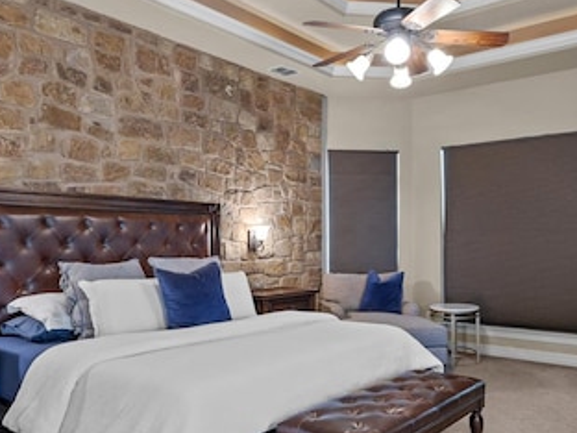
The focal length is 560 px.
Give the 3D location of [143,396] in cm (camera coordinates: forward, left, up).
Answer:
(238, 61, -76)

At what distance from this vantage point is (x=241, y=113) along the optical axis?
544 cm

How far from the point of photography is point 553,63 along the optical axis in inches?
203

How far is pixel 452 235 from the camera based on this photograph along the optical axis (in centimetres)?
615

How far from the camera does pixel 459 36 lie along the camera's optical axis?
309 cm

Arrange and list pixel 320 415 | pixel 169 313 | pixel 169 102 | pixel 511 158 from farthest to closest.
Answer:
pixel 511 158, pixel 169 102, pixel 169 313, pixel 320 415

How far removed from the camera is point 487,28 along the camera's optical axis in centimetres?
501

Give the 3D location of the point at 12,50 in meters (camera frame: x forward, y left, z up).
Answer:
(3.90, 1.81, 1.09)

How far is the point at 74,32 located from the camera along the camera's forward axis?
4.23 m

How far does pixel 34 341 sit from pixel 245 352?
139 centimetres

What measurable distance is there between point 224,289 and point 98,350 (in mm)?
1423

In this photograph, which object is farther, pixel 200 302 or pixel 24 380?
pixel 200 302

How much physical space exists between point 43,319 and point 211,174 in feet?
7.00

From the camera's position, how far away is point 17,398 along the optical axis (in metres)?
2.96

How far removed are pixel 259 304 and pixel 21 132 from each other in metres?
2.30

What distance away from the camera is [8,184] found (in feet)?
12.6

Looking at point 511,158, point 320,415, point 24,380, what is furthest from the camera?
point 511,158

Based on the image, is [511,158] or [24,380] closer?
[24,380]

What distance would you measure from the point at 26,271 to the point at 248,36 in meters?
2.48

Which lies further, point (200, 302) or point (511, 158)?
point (511, 158)

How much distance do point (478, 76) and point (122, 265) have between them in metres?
3.89

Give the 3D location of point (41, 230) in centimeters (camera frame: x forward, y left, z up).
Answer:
(396, 167, -10)

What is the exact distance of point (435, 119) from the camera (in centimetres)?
630
